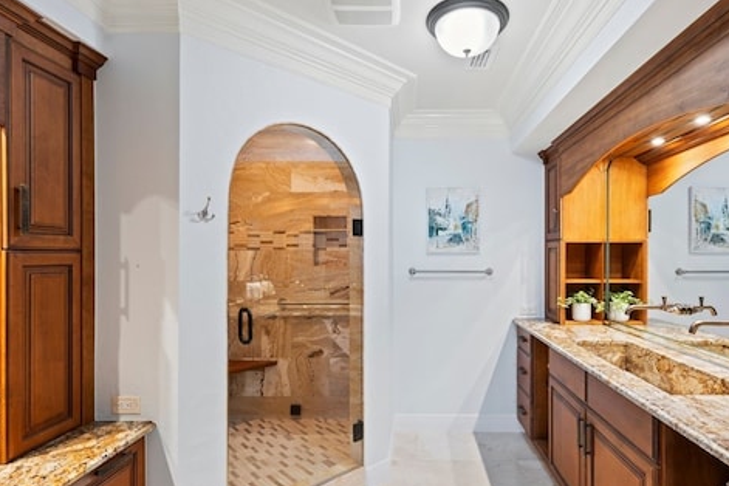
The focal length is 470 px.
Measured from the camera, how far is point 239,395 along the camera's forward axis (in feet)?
14.4

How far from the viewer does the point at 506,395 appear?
3853 millimetres

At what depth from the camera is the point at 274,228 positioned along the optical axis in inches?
181

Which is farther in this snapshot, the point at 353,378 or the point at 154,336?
the point at 353,378

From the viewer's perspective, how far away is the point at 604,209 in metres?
3.36

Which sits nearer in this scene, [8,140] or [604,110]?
[8,140]

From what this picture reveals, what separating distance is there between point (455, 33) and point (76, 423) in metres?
2.38

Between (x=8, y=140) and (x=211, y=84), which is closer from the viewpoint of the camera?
(x=8, y=140)

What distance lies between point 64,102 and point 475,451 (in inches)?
129

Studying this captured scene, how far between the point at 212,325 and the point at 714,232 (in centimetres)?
265

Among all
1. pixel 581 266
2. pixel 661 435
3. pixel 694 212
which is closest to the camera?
pixel 661 435

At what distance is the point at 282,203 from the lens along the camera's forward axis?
4.58m

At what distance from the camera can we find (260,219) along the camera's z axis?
4601mm

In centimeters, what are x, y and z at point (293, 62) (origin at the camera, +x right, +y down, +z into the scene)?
(-36, -95, 258)

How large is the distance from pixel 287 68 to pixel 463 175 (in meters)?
1.92

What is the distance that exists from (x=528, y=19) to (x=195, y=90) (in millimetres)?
1619

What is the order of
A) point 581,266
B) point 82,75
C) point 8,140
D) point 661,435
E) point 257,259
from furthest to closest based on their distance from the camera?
point 257,259
point 581,266
point 82,75
point 8,140
point 661,435

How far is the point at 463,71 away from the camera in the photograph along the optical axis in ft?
9.95

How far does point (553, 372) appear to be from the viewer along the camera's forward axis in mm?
2800

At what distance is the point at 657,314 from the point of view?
2871 millimetres

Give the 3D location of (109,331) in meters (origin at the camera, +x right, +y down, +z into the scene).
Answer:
(-1.10, 0.39, 2.16)

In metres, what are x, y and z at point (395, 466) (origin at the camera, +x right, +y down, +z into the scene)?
(0.22, 1.57, 3.19)

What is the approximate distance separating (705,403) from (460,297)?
246 cm
